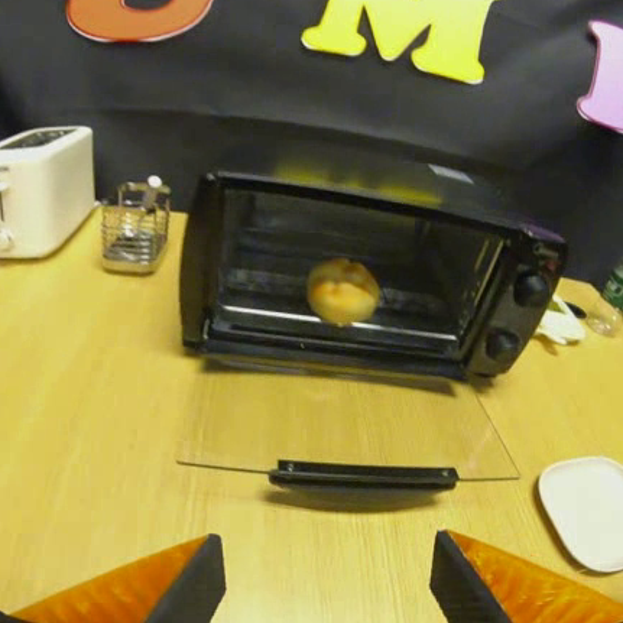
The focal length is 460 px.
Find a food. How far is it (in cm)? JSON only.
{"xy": [341, 288], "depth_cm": 39.8}
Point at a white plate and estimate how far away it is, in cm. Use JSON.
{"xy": [606, 515], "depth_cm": 32.7}
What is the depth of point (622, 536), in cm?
30.8
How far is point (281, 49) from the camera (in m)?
0.59
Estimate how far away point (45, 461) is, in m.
0.27
